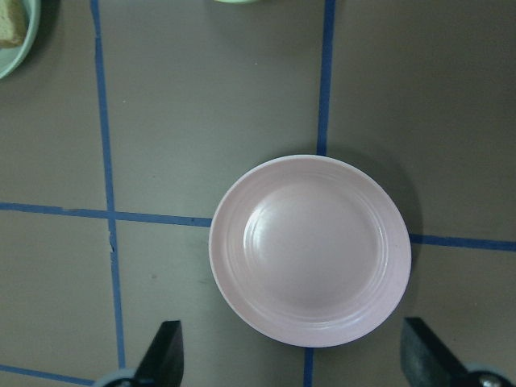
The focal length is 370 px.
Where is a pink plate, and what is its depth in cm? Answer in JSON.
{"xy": [310, 245], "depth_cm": 40.5}
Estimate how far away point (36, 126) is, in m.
0.441
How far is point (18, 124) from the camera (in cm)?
44.5
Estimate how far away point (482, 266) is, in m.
0.383
